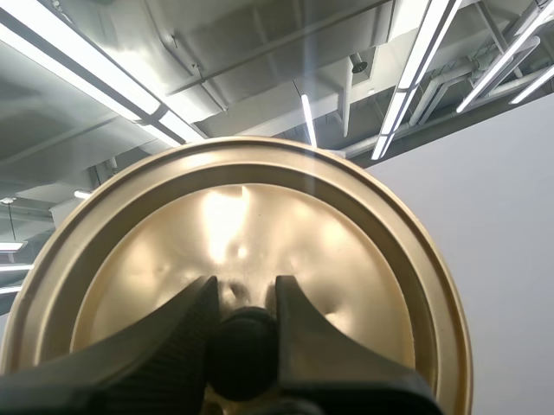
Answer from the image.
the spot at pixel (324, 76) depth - 2805 mm
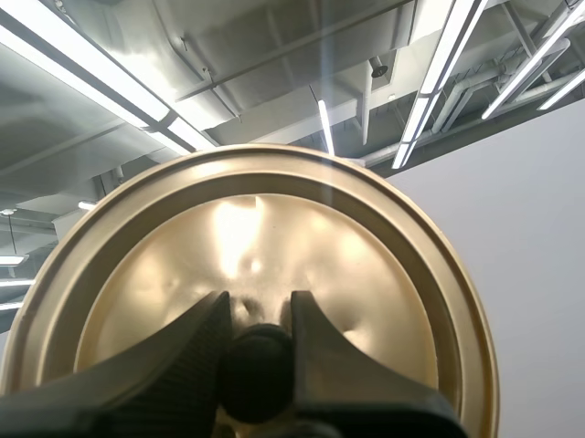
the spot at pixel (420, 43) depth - 2827 mm
